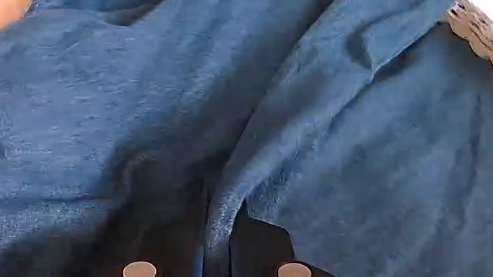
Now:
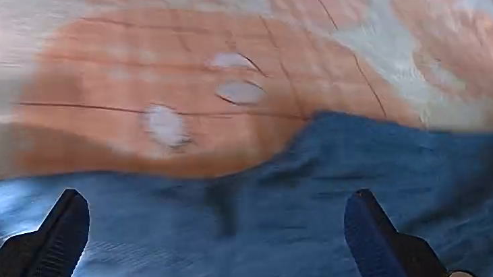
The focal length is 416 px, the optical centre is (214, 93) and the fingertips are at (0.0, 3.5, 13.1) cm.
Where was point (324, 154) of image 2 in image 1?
[63, 4]
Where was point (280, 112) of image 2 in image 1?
out of view
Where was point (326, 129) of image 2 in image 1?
out of view
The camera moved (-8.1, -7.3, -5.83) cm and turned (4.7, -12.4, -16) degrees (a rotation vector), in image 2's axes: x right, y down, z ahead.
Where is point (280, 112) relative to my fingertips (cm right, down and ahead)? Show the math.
Same point in image 1: out of view, so can't triangulate
Depth ≈ 28.0 cm
Right of the camera = (x - centre x) × depth / focal length = (280 - 214) × 28.0 / 416 = 4.4 cm
Down from the camera = (y - centre y) × depth / focal length = (112 - 93) × 28.0 / 416 = 1.3 cm
From the fingertips = (right, down, depth) - fingertips = (4.4, 1.3, 28.0) - (0.0, 3.5, 13.1) = (4.4, -2.2, 14.9) cm
If I closed now, would that point be between the fingertips? no
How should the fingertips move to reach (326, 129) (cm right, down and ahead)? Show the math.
Same point in image 1: out of view, so can't triangulate
Depth ≈ 25.5 cm
Right of the camera ≈ 7.1 cm
Down from the camera ≈ 2.3 cm
From the fingertips = (right, down, depth) - fingertips = (7.1, 2.3, 25.5) - (0.0, 3.5, 13.1) = (7.1, -1.2, 12.4) cm
If I closed now, would that point be between the fingertips? no
